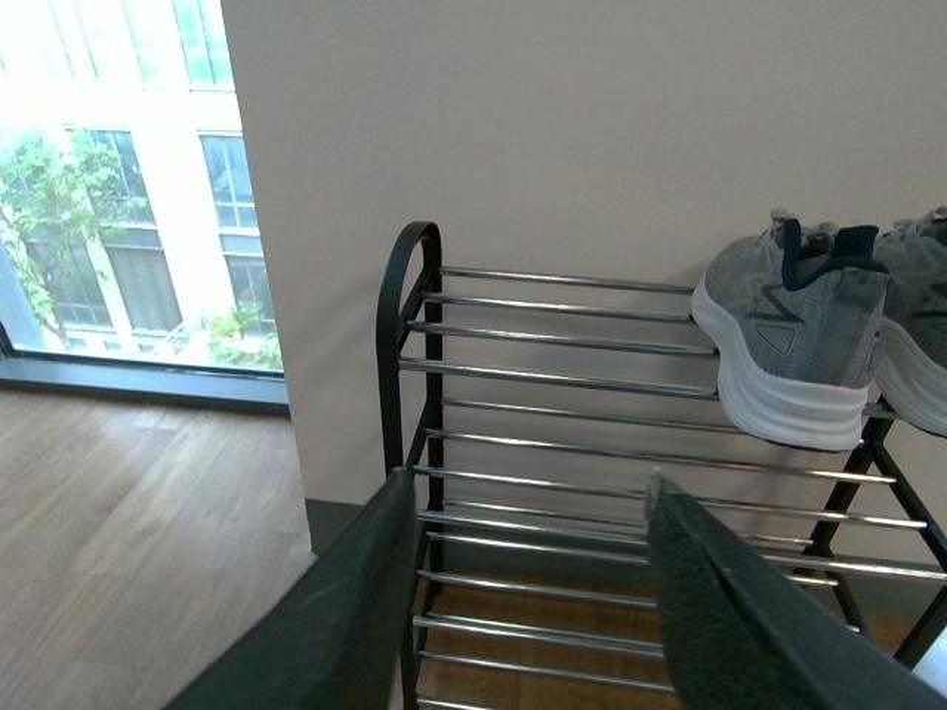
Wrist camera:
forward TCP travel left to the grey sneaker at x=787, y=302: 9in.
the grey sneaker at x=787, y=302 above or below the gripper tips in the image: Above.
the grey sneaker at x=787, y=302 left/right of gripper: Right.
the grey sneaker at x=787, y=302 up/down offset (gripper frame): Down: 3in.
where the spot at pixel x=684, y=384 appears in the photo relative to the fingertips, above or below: Above.
